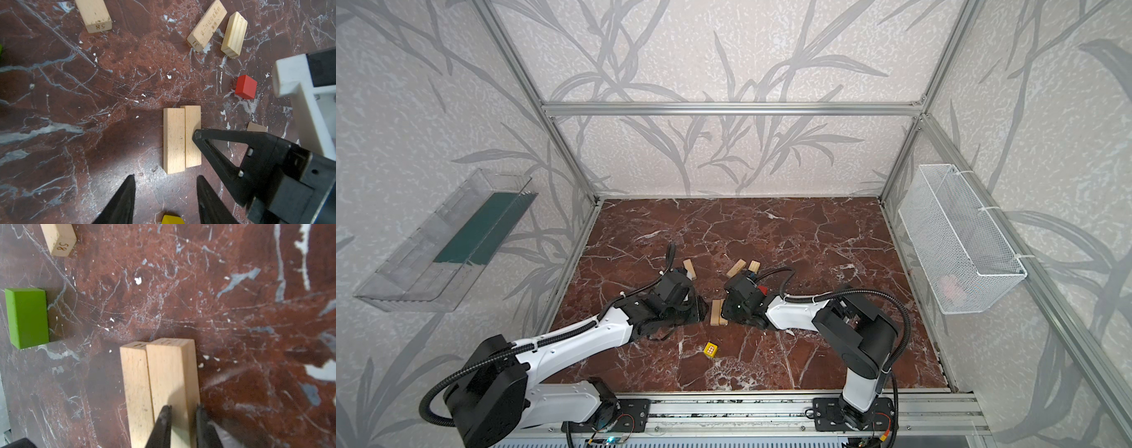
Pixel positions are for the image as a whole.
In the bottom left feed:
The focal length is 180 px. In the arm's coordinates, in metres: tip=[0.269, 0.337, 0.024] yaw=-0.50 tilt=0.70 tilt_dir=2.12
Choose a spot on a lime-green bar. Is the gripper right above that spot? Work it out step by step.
Lime-green bar: pixel (27, 317)
Going straight down, the gripper lands at: (179, 414)
Error right in the image ≈ -0.199 m
Error up in the image ≈ 0.033 m
Image right, in the arm's axes = (cos(yaw), sin(yaw)) = (cos(-0.50), sin(-0.50)) = (0.878, -0.479)
Image up, in the arm's axes = (-sin(yaw), cos(yaw)) = (0.479, 0.878)
Move = error right × image right + error up × image up = -0.199 × (0.878, -0.479) + 0.033 × (0.479, 0.878) = (-0.159, 0.124) m
New position = tip + move = (0.269, 0.337) + (-0.159, 0.124) = (0.110, 0.461) m
Distance to move = √((-0.159)² + 0.124²) = 0.202 m
Lined up (within 0.02 m)? 0.202 ≥ 0.02, so no
